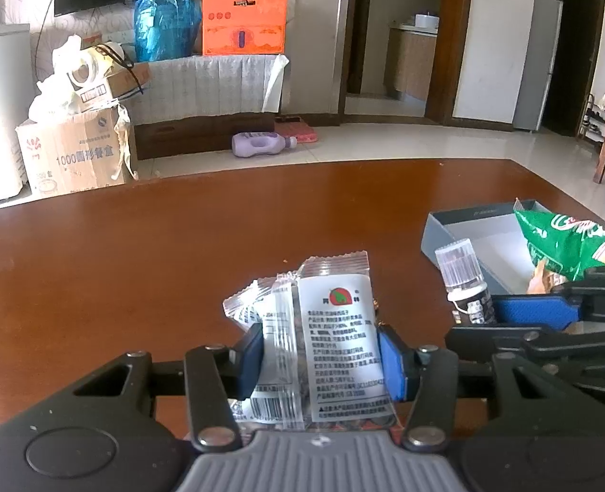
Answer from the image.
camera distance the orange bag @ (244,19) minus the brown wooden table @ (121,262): 3.8ft
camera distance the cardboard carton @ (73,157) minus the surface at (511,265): 3.0ft
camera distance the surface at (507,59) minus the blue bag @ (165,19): 4.1ft
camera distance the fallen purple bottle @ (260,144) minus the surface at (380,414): 5.2ft
